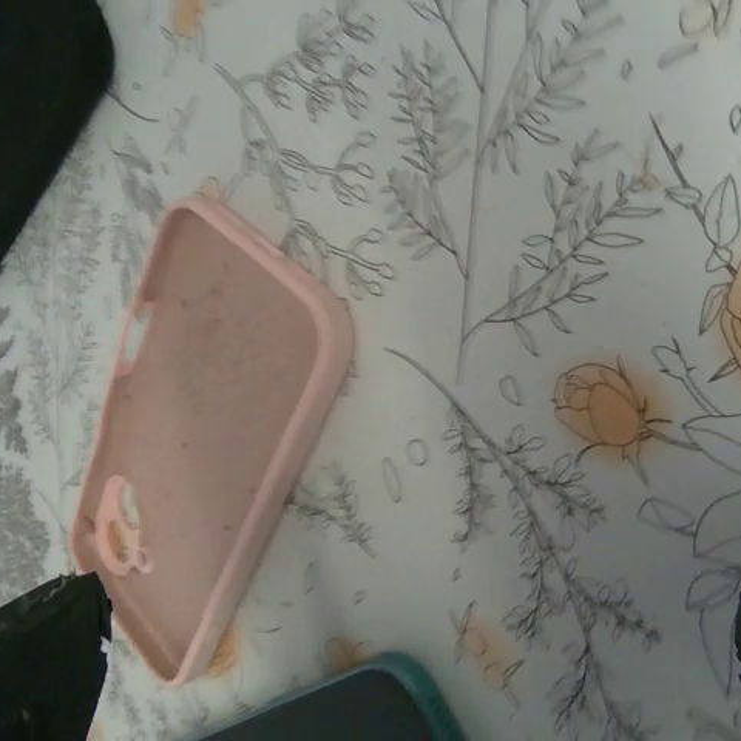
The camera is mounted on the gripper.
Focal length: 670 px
The TCP must translate sideways to align with the black case at pixel [6, 131], by 16.2 cm to the left.
Distance from the claw tips to the phone is estimated at 9.9 cm.
Counting only the direction the gripper points, the empty pink case at pixel [215, 433] is ahead of the jaw tips by 10.3 cm.
To line the gripper up with the empty pink case at pixel [215, 433], it needs to move 6.2 cm to the left.
In the gripper's forward direction, the gap from the tips to the black case at pixel [6, 131] measures 20.1 cm.
In the wrist camera image, pointing straight at the black case at pixel [6, 131] requires the gripper to move up.
